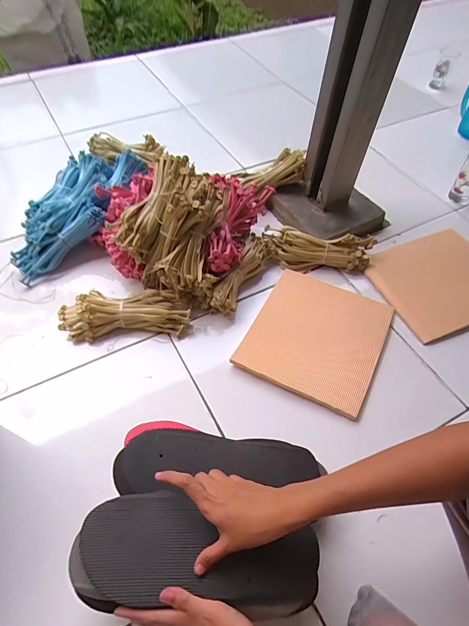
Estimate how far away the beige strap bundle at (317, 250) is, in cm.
76.4
